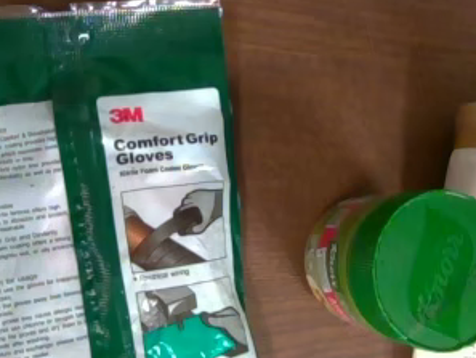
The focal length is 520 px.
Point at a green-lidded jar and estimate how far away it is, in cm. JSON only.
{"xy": [411, 267], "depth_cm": 20.5}
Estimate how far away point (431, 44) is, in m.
0.31
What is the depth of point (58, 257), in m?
0.24
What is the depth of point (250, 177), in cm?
27.9
